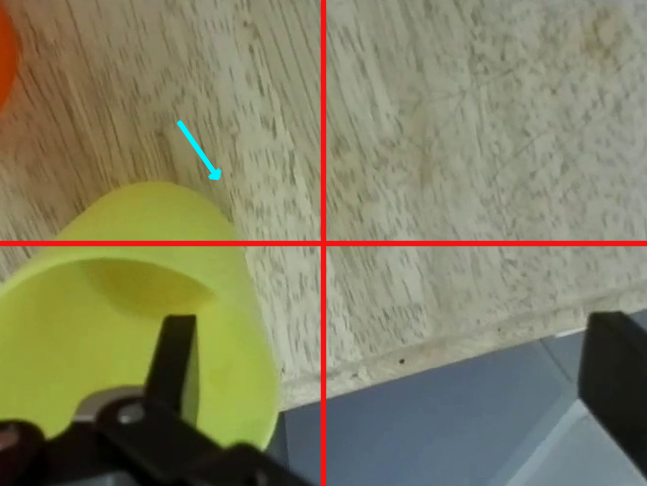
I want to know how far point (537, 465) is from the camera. Approx. 39.1 cm
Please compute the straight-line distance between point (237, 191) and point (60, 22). Approx. 7.5 cm
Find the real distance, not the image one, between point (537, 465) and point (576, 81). Approx. 23.4 cm
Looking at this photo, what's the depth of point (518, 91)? Approx. 23.3 cm
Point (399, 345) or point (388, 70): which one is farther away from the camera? Point (399, 345)
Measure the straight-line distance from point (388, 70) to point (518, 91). Approx. 4.2 cm
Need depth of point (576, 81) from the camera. Approx. 23.3 cm
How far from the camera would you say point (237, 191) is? Approx. 23.6 cm
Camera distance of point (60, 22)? Approx. 21.1 cm
